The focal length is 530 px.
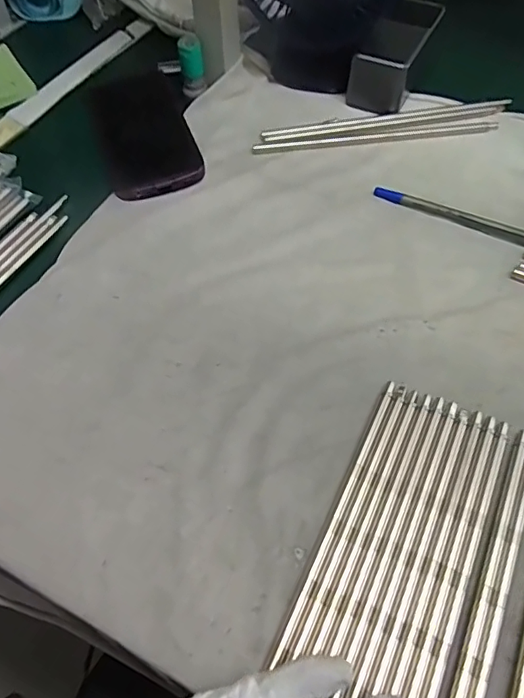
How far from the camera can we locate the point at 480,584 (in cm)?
27.3

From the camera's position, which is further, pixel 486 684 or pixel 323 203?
pixel 323 203

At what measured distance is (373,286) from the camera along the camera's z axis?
0.387 meters

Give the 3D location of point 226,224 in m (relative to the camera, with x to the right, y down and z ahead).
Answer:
(-0.029, -0.101, 0.429)

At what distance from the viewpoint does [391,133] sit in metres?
0.483

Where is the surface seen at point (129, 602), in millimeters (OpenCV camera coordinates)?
(-69, 132, 276)

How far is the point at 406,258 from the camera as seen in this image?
0.404 m

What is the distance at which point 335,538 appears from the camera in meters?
0.287

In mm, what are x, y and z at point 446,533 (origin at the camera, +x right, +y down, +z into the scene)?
(100, 100, 287)

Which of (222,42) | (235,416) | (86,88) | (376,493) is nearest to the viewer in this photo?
(376,493)

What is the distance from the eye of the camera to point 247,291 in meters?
0.392

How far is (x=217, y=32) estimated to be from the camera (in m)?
0.472

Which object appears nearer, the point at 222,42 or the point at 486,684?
the point at 486,684

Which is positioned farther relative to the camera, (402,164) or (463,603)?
(402,164)

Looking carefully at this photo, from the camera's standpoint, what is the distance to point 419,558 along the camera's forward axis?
28.0cm

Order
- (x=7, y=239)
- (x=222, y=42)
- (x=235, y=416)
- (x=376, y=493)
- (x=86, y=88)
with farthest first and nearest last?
(x=86, y=88) > (x=222, y=42) > (x=7, y=239) > (x=235, y=416) > (x=376, y=493)

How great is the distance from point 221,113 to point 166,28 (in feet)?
0.577

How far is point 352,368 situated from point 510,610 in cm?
16.0

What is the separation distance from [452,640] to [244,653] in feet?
0.336

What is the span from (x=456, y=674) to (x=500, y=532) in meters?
0.075

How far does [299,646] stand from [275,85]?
0.496 metres

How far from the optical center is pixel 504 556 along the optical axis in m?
0.280

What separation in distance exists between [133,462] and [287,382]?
0.359 feet
